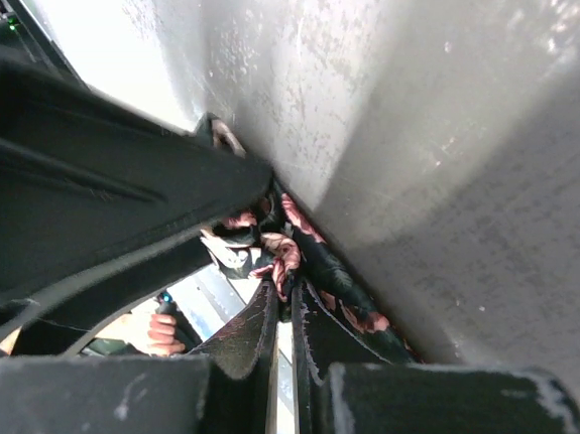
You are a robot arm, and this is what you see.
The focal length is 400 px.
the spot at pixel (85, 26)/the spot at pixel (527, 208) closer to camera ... The spot at pixel (527, 208)
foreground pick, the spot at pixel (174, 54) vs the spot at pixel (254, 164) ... The spot at pixel (254, 164)
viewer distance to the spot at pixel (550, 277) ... 66 millimetres
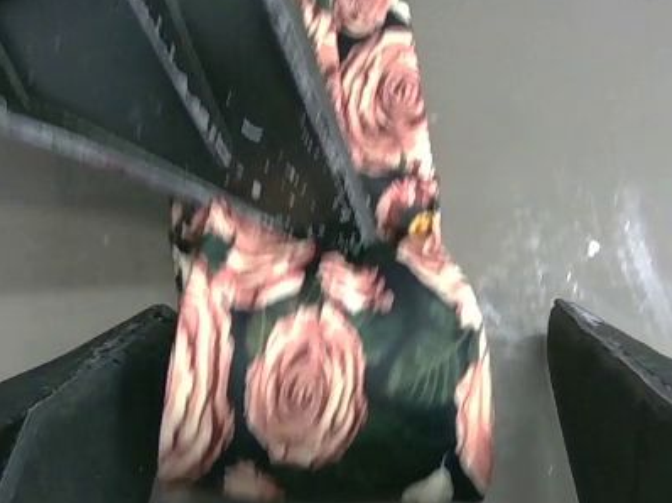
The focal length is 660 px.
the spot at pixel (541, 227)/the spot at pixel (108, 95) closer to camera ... The spot at pixel (108, 95)
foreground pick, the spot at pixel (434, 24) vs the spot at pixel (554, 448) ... The spot at pixel (554, 448)
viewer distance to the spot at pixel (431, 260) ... 115 millimetres
